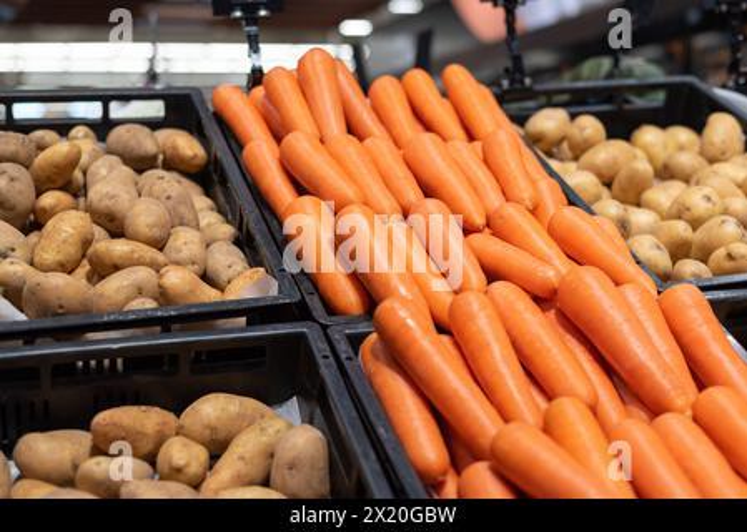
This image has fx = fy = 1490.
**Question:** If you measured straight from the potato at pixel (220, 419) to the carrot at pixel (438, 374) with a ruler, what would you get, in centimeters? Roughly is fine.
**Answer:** 20 cm

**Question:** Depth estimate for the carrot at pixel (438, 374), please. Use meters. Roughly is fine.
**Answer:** 1.31 m

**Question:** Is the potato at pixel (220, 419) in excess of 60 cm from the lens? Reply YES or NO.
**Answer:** YES

